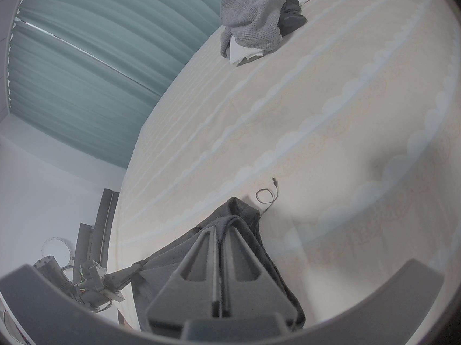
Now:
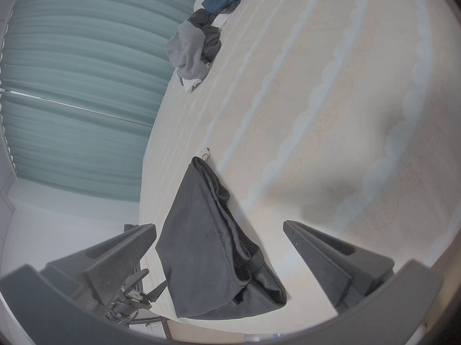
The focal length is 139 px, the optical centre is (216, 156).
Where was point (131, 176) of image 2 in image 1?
[125, 142]
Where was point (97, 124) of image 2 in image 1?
[103, 77]
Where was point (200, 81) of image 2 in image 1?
[261, 54]
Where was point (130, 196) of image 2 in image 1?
[119, 161]
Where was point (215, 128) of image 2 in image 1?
[303, 148]
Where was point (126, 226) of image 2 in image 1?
[105, 190]
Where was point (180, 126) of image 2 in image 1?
[207, 108]
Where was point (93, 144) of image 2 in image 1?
[94, 98]
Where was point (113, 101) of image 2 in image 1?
[128, 57]
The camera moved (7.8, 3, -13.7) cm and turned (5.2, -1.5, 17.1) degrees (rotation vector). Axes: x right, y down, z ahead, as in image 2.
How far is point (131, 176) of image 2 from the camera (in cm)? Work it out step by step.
Same point in image 1: (125, 142)
Lens distortion: too large to triangulate
Depth by eye: about 203.6 cm
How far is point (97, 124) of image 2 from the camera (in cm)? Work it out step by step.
Same point in image 1: (103, 77)
Lens distortion: too large to triangulate
Depth by eye: about 135.4 cm
